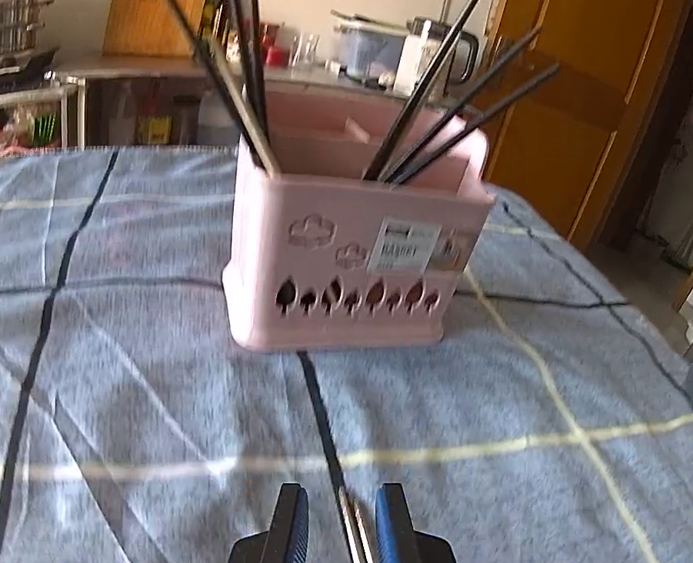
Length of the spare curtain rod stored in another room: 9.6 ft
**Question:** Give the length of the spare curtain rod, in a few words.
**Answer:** 9.6 ft

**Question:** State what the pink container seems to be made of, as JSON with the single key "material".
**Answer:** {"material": "plastic"}

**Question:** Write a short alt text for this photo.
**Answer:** Pink holder with chopsticks on a table

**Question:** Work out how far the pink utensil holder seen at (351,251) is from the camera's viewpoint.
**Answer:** about 26.7 centimeters

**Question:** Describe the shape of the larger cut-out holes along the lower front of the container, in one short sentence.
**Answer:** They are shaped like pointed leaves.

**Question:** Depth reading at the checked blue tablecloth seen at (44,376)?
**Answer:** about 22.0 centimeters

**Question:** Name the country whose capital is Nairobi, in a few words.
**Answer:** Kenya

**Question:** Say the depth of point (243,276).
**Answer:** about 28.0 centimeters

